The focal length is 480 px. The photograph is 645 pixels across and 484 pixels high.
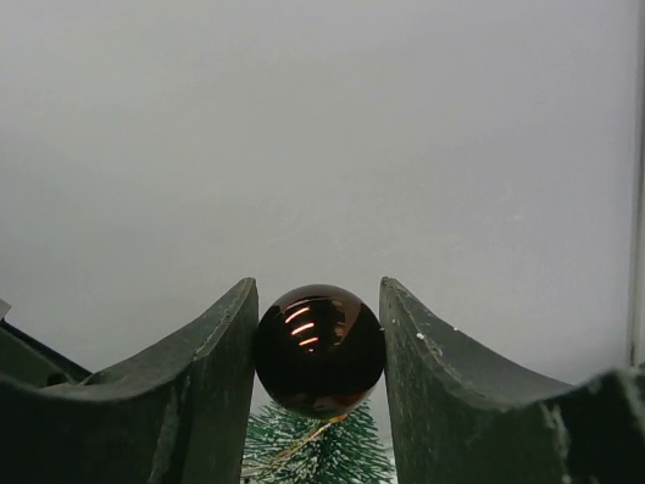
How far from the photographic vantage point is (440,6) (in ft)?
1.81

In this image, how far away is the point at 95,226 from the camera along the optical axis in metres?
0.59

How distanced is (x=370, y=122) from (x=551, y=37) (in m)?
0.25

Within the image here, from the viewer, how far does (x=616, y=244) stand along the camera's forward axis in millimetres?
695

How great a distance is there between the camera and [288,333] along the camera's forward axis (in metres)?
0.10

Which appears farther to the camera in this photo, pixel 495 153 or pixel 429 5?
pixel 495 153

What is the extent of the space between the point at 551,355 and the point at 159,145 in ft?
2.14

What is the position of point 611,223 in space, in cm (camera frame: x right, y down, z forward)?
(41.6, -2.6, 68.2)

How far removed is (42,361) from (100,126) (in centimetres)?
41.4

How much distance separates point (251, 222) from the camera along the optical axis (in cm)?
61.1

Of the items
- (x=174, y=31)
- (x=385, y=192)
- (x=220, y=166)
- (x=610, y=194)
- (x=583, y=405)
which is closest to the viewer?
(x=583, y=405)

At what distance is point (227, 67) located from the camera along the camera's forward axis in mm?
545

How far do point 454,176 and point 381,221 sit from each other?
11.3 cm

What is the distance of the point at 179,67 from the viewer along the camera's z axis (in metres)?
0.54

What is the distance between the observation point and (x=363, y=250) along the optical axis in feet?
2.11

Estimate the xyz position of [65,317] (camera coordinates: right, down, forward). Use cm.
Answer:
(-33.6, 9.9, 62.1)

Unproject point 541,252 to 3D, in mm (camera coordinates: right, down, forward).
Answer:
(315, 16, 683)

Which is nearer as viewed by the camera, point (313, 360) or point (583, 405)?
point (583, 405)

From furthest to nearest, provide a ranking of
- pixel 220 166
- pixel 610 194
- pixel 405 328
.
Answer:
pixel 610 194 > pixel 220 166 > pixel 405 328

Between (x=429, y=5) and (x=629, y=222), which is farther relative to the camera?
(x=629, y=222)

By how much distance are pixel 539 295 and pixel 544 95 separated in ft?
0.95

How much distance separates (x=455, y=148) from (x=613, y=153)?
229 mm

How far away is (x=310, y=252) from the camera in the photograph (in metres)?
0.64
